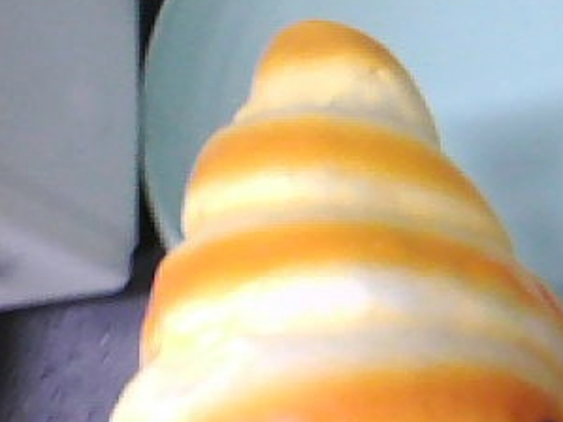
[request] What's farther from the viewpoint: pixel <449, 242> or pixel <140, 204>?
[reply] pixel <140, 204>
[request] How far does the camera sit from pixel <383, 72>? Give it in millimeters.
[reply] around 138 millimeters
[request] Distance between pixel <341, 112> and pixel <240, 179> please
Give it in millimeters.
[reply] around 17 millimeters
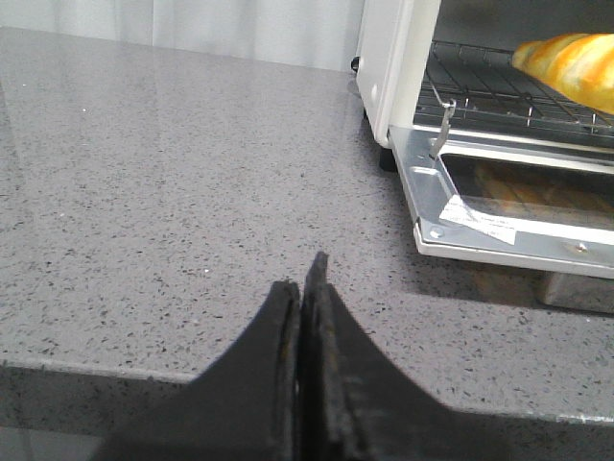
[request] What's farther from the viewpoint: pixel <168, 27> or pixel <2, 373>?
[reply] pixel <168, 27>
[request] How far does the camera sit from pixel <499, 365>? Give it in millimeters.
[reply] around 208 millimeters
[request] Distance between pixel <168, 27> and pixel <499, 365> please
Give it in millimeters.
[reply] around 691 millimeters
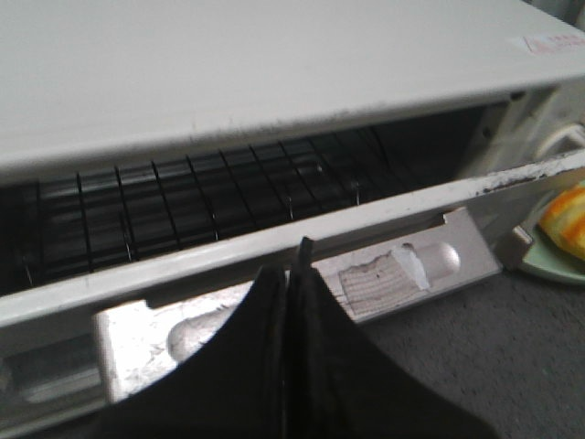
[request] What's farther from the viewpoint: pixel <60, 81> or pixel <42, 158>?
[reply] pixel <60, 81>
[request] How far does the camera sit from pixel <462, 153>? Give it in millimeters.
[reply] around 277 millimeters
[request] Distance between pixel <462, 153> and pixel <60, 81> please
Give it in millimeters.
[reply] around 220 millimeters
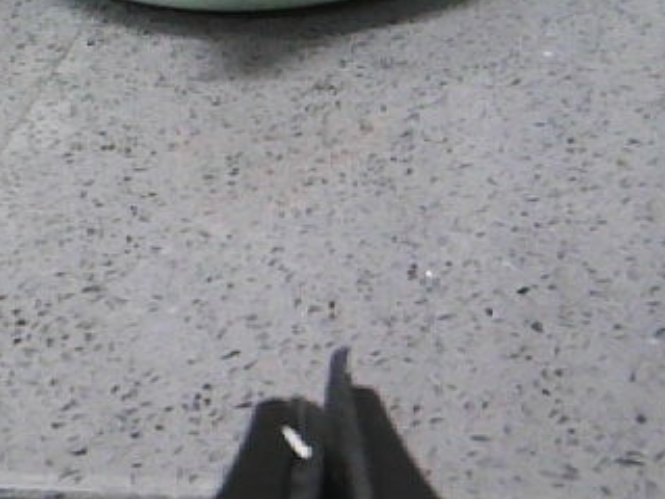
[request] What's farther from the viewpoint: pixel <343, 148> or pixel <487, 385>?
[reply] pixel <343, 148>
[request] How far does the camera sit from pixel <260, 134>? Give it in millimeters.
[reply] around 273 millimeters
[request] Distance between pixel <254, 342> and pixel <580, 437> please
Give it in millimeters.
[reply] around 65 millimeters
